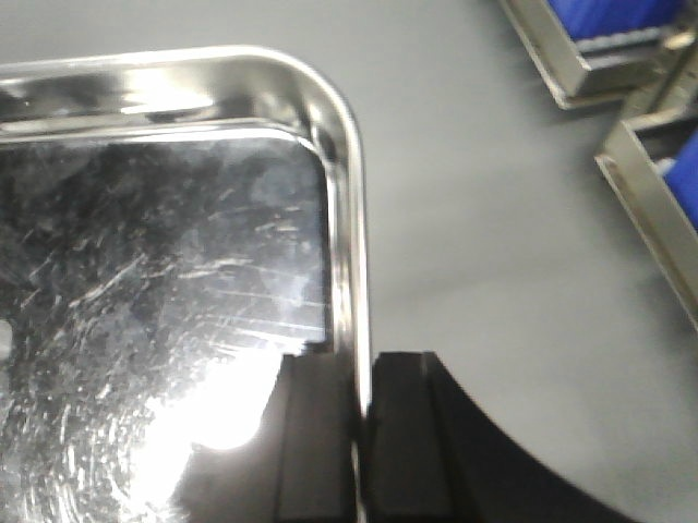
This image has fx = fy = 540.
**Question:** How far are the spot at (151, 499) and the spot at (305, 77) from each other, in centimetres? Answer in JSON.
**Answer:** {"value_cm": 12.1}

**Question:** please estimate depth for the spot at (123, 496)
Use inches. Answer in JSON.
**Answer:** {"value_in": 5.7}

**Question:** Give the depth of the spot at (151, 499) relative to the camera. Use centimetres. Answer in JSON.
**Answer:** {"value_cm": 14.4}

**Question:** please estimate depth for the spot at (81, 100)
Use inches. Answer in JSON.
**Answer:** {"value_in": 6.5}

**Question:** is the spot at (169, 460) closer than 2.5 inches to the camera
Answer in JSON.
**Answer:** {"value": false}

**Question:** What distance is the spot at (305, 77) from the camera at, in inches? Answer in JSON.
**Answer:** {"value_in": 6.0}

